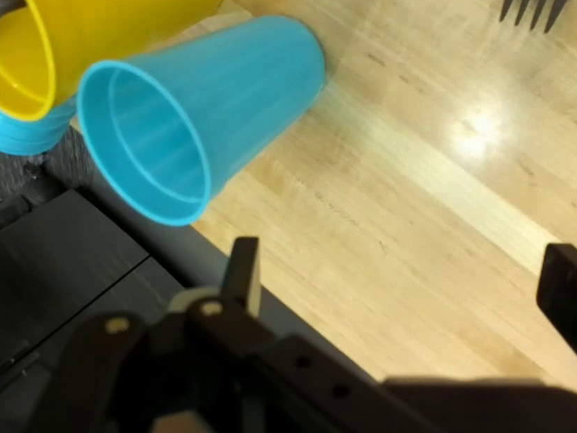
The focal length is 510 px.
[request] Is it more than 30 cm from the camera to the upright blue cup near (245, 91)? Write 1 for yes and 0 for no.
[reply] 0
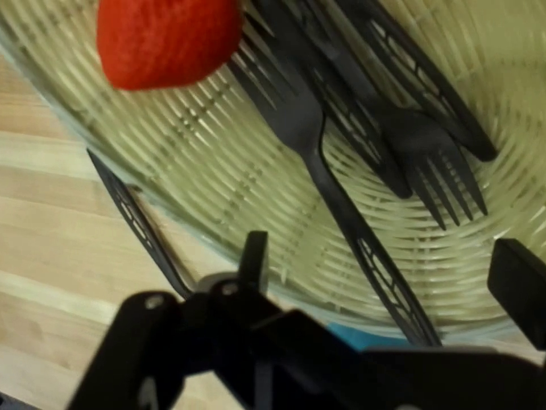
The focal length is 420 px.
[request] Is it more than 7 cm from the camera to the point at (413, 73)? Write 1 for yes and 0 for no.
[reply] 1
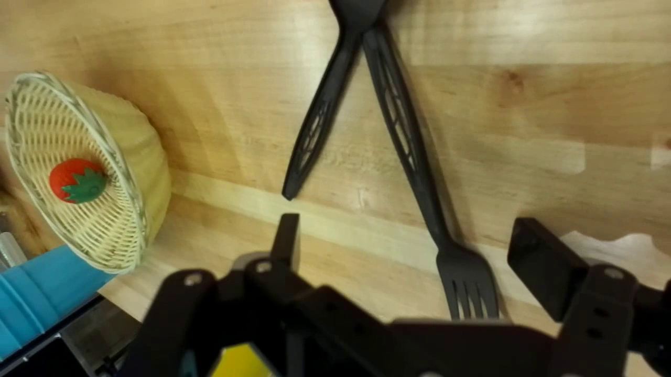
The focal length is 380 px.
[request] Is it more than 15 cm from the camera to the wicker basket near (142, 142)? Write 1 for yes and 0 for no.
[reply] 1
